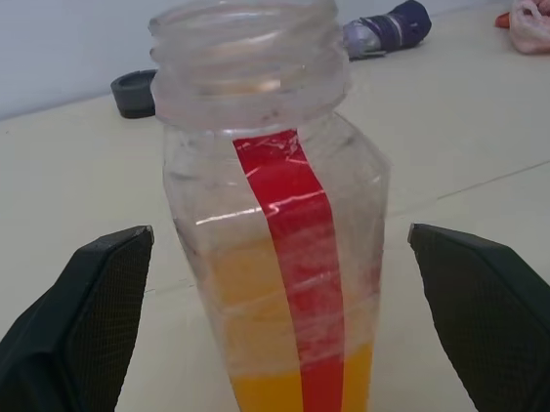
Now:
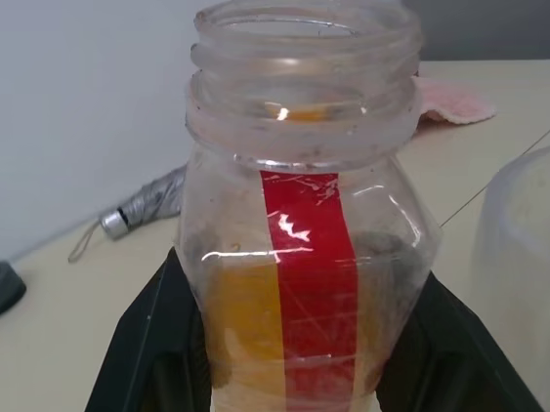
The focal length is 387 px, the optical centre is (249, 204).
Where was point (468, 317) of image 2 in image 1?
on the gripper
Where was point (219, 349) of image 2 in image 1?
moved
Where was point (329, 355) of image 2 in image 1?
on the gripper
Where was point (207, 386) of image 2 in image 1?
on the gripper
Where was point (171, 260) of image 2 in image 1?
on the gripper
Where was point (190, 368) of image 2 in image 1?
on the gripper
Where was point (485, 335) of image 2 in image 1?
on the gripper
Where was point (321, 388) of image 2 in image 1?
on the gripper
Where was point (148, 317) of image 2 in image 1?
on the gripper
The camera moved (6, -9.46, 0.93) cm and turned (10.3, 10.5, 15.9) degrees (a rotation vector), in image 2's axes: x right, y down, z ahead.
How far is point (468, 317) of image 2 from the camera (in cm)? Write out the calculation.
Same point in image 1: it moves with the camera, so can't triangulate
Estimated depth ≈ 6.4 cm
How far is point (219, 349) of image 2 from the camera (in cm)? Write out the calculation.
Same point in image 1: it moved, so can't triangulate
Estimated depth ≈ 6.6 cm
